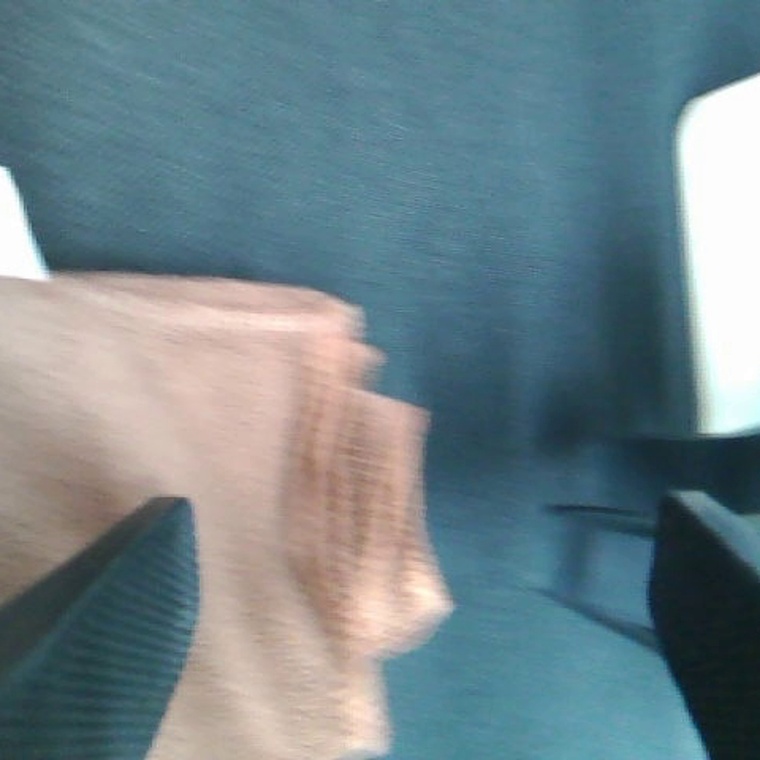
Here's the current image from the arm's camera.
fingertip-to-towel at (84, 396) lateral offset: left 3.0 inches
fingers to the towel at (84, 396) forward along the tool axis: 2.5 inches
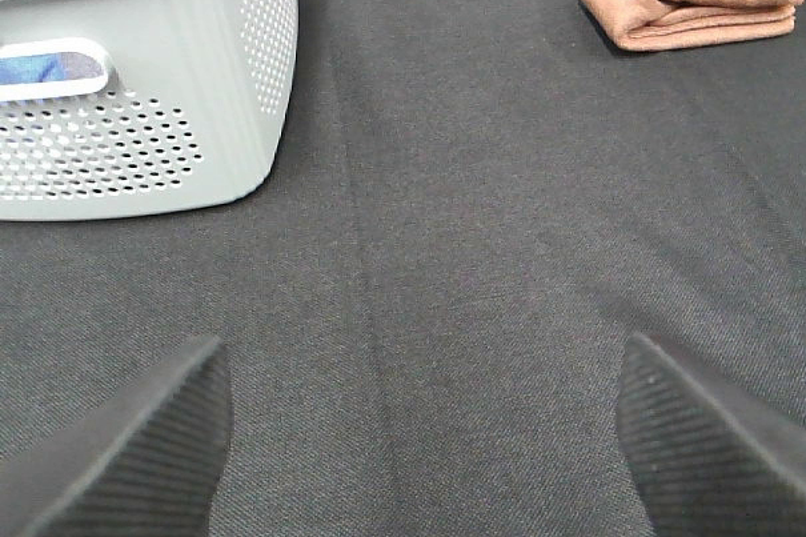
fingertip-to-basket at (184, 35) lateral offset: left 5.0 inches
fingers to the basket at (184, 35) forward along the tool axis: 10.8 inches
